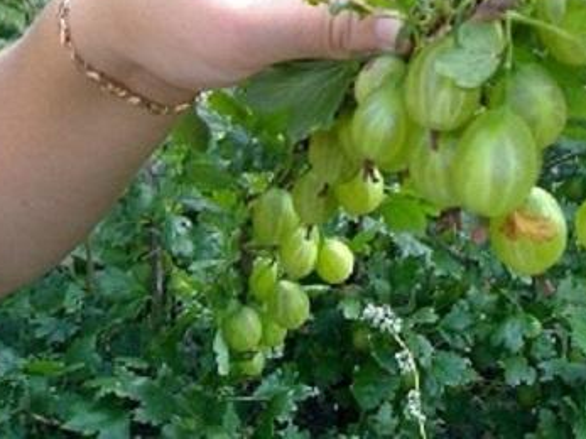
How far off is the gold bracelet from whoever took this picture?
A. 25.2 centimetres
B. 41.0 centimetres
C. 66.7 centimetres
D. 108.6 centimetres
C.
